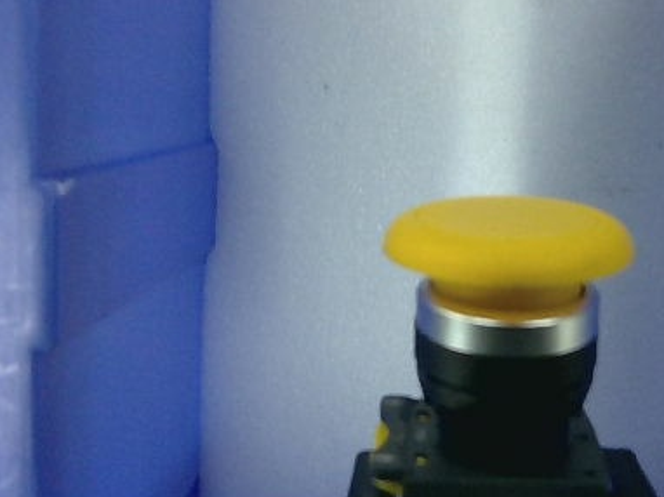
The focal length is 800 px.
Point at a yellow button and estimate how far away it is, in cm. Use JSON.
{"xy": [494, 256], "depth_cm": 12.7}
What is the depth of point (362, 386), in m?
0.260
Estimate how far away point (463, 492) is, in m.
0.125
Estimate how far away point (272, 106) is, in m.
0.247
